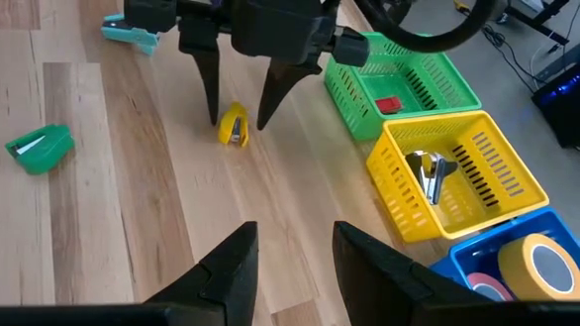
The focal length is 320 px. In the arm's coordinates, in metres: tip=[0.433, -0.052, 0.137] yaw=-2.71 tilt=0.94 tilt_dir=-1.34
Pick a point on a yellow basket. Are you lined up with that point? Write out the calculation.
Yellow basket: pixel (493, 191)
Where the gripper would land if lowered vertically: (232, 307)
Offset right in the image ≈ 0.274 m
Offset up in the image ≈ 0.126 m
Image right, in the arm's axes = (cos(yaw), sin(yaw)) = (cos(-2.71), sin(-2.71)) = (-0.908, -0.418)
Image up, in the arm's axes = (-sin(yaw), cos(yaw)) = (0.418, -0.908)
Move = offset right * image right + offset up * image up = 0.274 * (-0.908, -0.418) + 0.126 * (0.418, -0.908) = (-0.196, -0.229) m
Target = tip + move = (0.433, -0.052) + (-0.196, -0.229) = (0.237, -0.281) m
Distance to move = sqrt((-0.196)^2 + (-0.229)^2) = 0.301 m
Lined up (within 0.02 m)? 0.301 >= 0.02, so no
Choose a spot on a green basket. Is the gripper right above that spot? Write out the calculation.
Green basket: pixel (407, 74)
Where the gripper would land if lowered vertically: (232, 307)
Offset right in the image ≈ 0.210 m
Offset up in the image ≈ 0.293 m
Image right, in the arm's axes = (cos(yaw), sin(yaw)) = (cos(-2.71), sin(-2.71)) = (-0.908, -0.418)
Image up, in the arm's axes = (-sin(yaw), cos(yaw)) = (0.418, -0.908)
Move = offset right * image right + offset up * image up = 0.210 * (-0.908, -0.418) + 0.293 * (0.418, -0.908) = (-0.068, -0.354) m
Target = tip + move = (0.433, -0.052) + (-0.068, -0.354) = (0.365, -0.406) m
Distance to move = sqrt((-0.068)^2 + (-0.354)^2) = 0.360 m
Lined up (within 0.02 m)? 0.360 >= 0.02, so no
